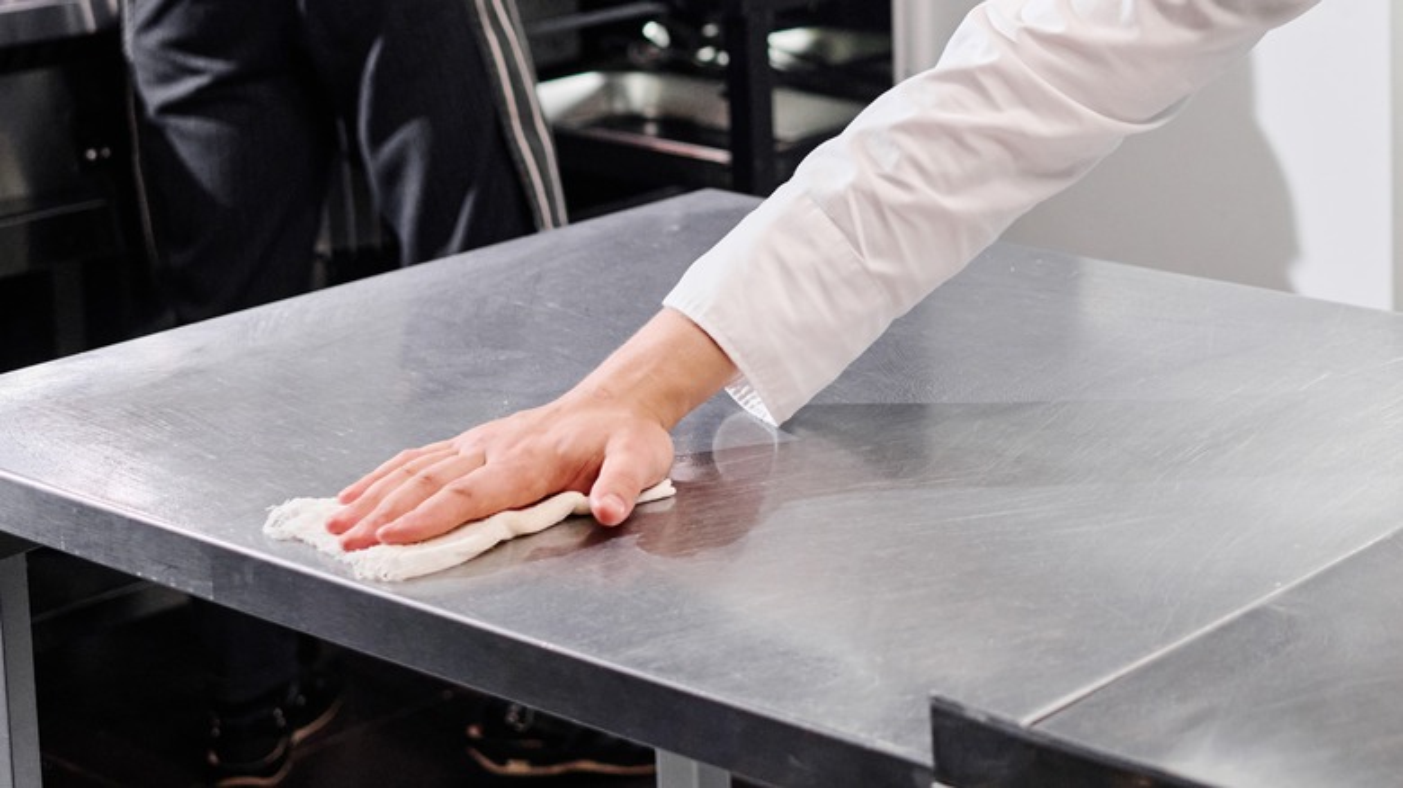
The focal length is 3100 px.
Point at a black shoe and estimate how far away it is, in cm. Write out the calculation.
Pixel: (549, 745)
Endpoints: (468, 733), (655, 763)
Span in the image = √((655 - 468)² + (763 - 733)²) = 189 px
True span ≈ 18.6 cm
Distance from the camera = focal length · true span / span in the image = 3100 · 18.6 / 189 = 305.1 cm
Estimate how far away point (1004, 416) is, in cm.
193.0
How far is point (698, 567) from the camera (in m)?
1.706
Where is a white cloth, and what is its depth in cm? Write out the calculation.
Pixel: (436, 547)
Endpoints: (267, 533), (673, 493)
Span in the image = √((673 - 267)² + (533 - 493)²) = 408 px
True span ≈ 23.0 cm
Distance from the camera = focal length · true span / span in the image = 3100 · 23.0 / 408 = 174.8 cm
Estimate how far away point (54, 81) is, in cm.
299.2
